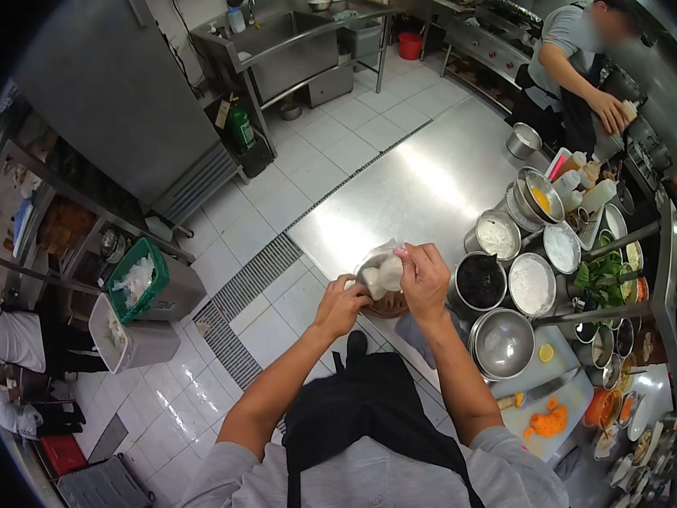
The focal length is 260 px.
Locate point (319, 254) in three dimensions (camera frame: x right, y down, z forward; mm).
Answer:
(-47, 1, 650)

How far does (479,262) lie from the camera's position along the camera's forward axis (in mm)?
553

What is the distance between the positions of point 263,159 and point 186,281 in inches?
40.01

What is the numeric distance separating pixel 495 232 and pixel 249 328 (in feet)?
4.586

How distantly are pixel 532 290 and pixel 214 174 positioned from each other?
5.360 feet

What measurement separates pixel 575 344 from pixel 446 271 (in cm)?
63.2

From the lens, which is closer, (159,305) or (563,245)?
(563,245)

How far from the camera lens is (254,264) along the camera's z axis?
62.63 inches

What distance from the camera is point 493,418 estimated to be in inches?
12.10

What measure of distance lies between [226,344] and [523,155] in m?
1.822

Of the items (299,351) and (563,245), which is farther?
(563,245)

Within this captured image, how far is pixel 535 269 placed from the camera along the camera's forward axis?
531 mm

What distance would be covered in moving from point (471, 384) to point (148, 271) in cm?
137.3

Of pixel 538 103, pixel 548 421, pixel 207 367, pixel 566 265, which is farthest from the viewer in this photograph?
pixel 207 367

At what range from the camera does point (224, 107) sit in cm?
128.7

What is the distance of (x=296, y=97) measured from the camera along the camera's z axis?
1762 millimetres

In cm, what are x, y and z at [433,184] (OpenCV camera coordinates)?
(27.4, -20.5, 70.7)

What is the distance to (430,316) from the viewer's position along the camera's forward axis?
14.73 inches

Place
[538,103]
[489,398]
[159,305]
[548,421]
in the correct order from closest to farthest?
[489,398]
[548,421]
[538,103]
[159,305]

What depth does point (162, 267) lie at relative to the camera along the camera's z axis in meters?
1.051

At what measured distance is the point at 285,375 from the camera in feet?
1.296

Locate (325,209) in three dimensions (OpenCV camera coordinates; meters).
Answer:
(-0.035, -0.120, 0.698)

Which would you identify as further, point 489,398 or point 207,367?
point 207,367
